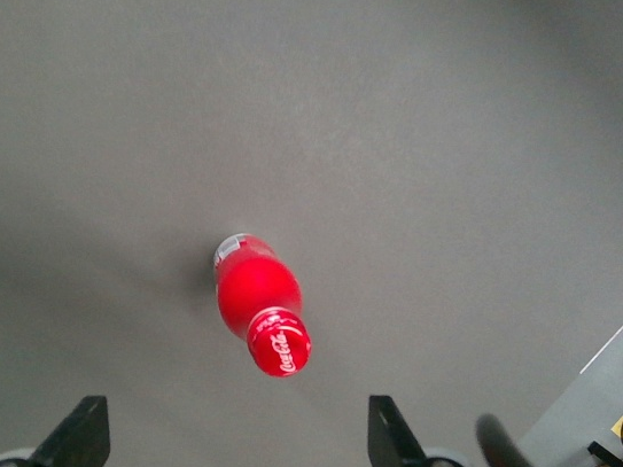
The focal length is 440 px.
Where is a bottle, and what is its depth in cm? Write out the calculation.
Location: (257, 288)
Edge pixels: (221, 313), (301, 298)
Size in the image = √((301 - 221)² + (313 - 298)²) = 81 px
True size ≈ 4.7 cm
Distance from the camera = focal length · true size / size in the image = 440 · 4.7 / 81 = 25.5 cm
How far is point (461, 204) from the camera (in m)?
0.385
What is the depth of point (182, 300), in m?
0.362
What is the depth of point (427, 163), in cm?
37.3
